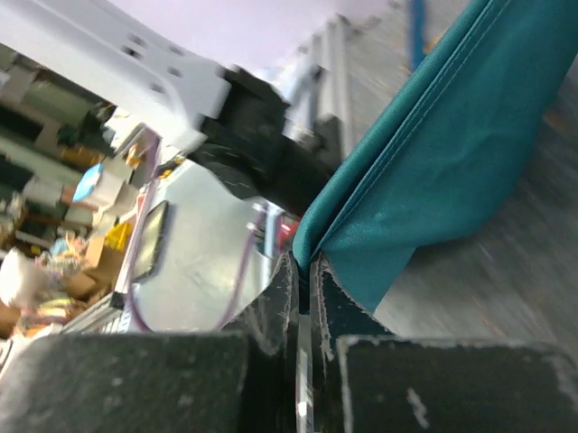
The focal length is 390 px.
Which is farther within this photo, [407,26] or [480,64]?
[407,26]

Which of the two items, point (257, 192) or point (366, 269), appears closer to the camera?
point (366, 269)

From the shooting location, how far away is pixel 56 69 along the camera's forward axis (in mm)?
270

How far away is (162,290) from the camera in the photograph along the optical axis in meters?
0.607

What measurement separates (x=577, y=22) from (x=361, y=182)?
149 millimetres

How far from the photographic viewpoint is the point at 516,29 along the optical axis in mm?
160

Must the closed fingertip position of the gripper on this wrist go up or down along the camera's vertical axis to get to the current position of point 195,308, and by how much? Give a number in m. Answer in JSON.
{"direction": "down", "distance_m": 0.100}

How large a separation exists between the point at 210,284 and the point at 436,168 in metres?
0.385

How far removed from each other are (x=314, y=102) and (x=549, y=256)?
13.76 inches

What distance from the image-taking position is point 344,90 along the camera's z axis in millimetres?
459

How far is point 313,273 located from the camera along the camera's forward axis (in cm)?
12.0

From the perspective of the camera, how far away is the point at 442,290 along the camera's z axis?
25.8 centimetres

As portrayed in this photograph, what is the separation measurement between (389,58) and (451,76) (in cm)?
29.4

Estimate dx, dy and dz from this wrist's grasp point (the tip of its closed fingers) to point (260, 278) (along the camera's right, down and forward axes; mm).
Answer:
(-37, 49, 274)

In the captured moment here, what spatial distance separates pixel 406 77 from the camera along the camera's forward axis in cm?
38.3

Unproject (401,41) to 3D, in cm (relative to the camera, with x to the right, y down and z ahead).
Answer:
(12.2, -18.9, 41.4)

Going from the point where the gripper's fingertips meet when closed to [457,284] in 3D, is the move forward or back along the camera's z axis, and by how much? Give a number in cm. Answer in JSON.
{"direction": "forward", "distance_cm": 10.2}

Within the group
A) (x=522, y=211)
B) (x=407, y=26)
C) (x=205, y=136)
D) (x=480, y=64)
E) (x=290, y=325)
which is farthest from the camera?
(x=407, y=26)

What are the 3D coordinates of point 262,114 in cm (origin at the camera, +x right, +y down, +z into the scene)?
(-2.1, -8.4, 32.4)

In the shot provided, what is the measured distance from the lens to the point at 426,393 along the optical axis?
0.100 feet

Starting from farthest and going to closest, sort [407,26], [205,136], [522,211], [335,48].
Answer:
1. [335,48]
2. [407,26]
3. [205,136]
4. [522,211]

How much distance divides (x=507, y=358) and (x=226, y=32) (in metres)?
0.639

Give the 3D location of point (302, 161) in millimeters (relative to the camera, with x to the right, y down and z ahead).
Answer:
(13, -50, 359)

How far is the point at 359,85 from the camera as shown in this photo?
0.441m

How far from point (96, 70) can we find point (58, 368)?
0.282 m

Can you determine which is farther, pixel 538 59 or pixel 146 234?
pixel 146 234

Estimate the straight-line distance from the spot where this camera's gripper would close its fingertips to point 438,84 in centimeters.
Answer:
8.6
